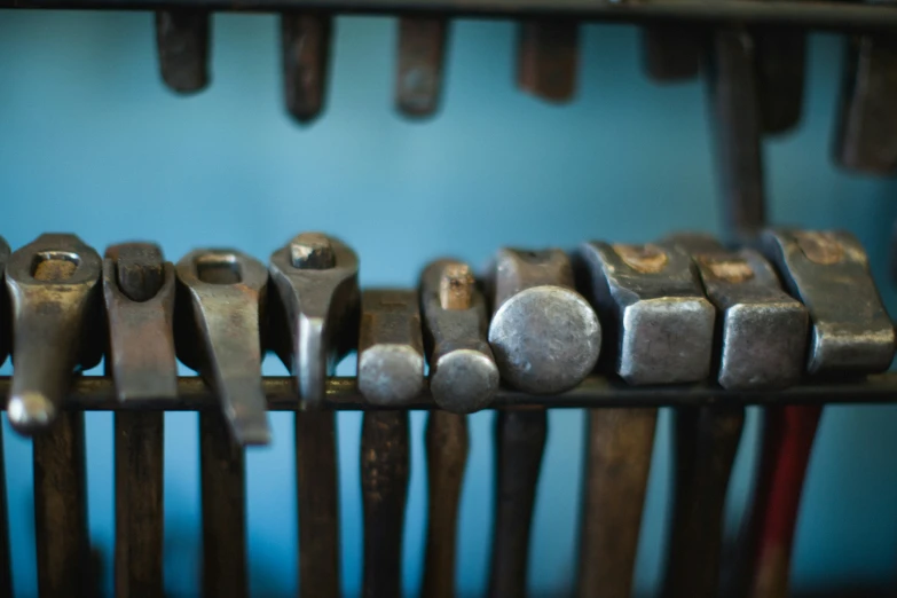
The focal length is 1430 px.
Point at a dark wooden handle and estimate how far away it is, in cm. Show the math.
Pixel: (514, 496)
Edges: (503, 597), (524, 411)
Size in the image = sqrt((524 - 503)^2 + (597 - 411)^2) = 187 px
Actual size ≈ 9.2 cm
Distance = focal length * actual size / size in the image = 1430 * 9.2 / 187 = 70.4 cm
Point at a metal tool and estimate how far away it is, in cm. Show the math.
Pixel: (311, 360)
Edges: (311, 233), (321, 597)
Size in the image = sqrt((321 - 311)^2 + (597 - 233)^2) = 364 px
Actual size ≈ 16.7 cm
Distance = focal length * actual size / size in the image = 1430 * 16.7 / 364 = 65.6 cm
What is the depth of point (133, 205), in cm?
88.1
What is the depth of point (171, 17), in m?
0.728
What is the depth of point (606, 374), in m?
0.670
